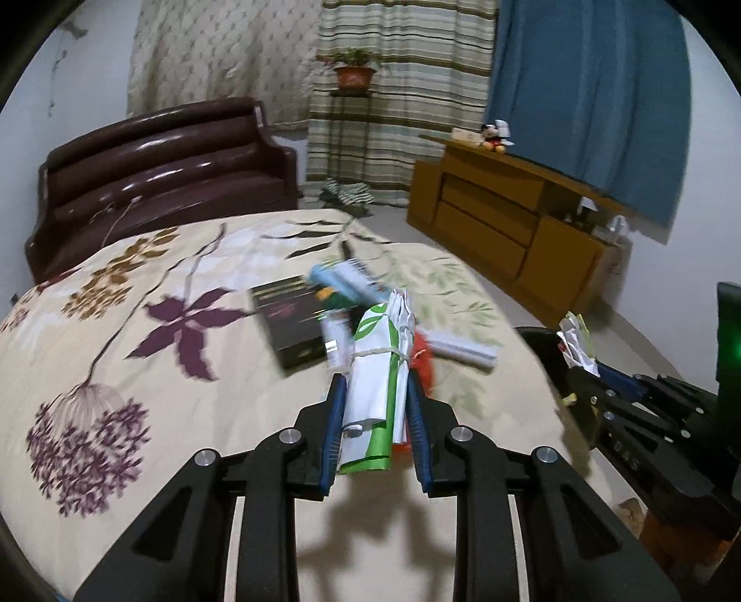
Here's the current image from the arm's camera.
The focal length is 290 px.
- From where the camera sits, is the green-and-white wrapper farther or closer than the dark box seen at [289, 306]? Return JSON.
- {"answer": "closer"}
- With the gripper fingers opening to 0.37 inches, is the green-and-white wrapper narrow enough to fit between them? Return JSON.
- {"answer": false}
